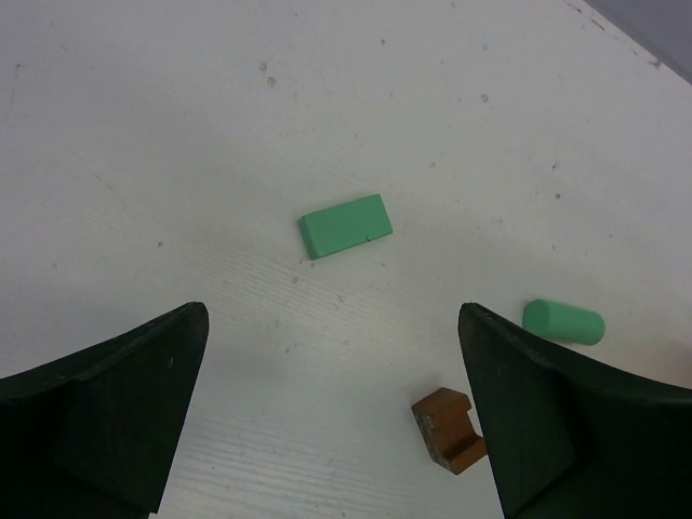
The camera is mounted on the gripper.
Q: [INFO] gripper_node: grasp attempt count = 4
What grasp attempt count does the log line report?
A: 4 attempts
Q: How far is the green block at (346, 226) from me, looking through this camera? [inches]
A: 11.1
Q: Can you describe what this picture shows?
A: Two dark gripper fingers reach over a speckled white surface holding a green rectangular block, a green cylinder and a brown notched block.
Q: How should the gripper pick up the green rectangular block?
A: Close the fingers gently on its two long sides and lift it straight up.
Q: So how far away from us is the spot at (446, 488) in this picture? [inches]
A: 12.1
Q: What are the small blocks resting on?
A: A white, speckled surface
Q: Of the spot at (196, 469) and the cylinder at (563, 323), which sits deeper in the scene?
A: cylinder at (563, 323)
